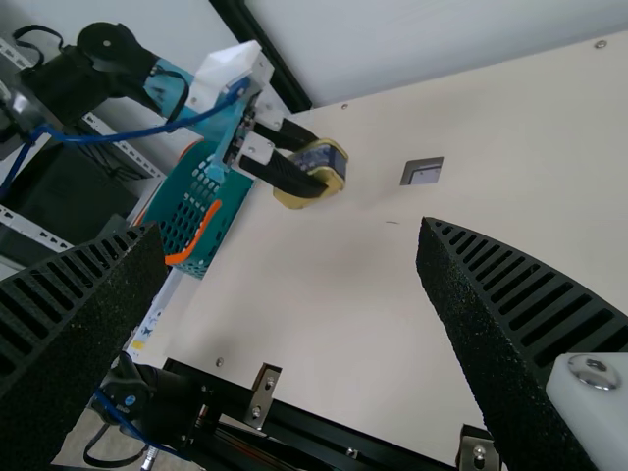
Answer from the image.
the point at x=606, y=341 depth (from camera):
7 centimetres.
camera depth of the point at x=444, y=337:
44 centimetres.
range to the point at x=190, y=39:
91 centimetres.
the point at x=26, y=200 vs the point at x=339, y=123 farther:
The point at x=26, y=200.
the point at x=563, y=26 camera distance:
60 centimetres.
